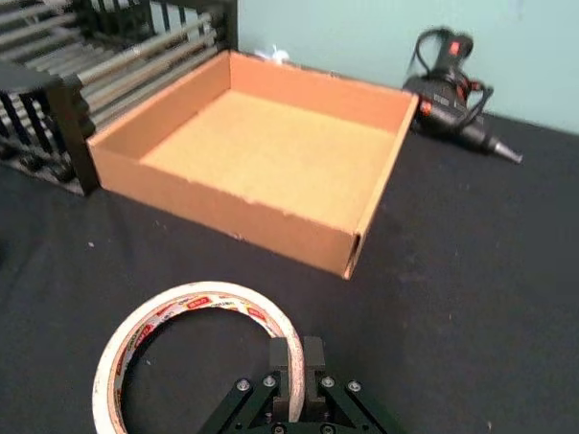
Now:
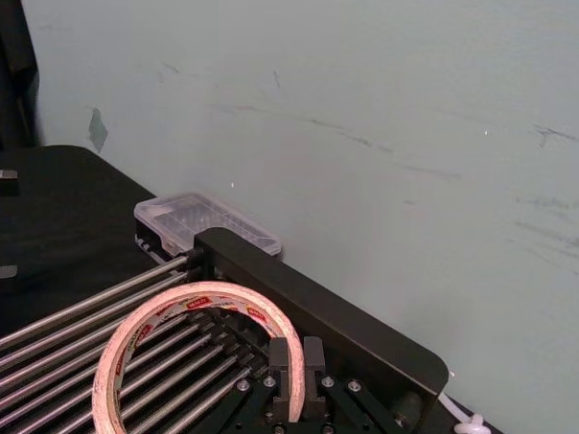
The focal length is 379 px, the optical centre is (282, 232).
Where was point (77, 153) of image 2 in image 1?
out of view
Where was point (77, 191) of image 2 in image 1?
out of view
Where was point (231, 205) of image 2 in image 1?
out of view
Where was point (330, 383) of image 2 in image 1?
on the gripper
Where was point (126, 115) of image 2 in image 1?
out of view
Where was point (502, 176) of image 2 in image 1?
out of view
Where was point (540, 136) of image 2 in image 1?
out of view
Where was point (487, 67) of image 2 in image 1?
out of view
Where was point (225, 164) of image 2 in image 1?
out of view
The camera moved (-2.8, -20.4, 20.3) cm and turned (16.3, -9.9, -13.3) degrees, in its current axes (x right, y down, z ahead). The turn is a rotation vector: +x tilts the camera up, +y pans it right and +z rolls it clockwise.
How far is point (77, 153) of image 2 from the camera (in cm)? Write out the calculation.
In image 1: out of view, so can't triangulate
Depth by eye ≈ 67.1 cm
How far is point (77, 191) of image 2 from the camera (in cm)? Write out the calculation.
In image 1: out of view, so can't triangulate
Depth by eye ≈ 54.7 cm
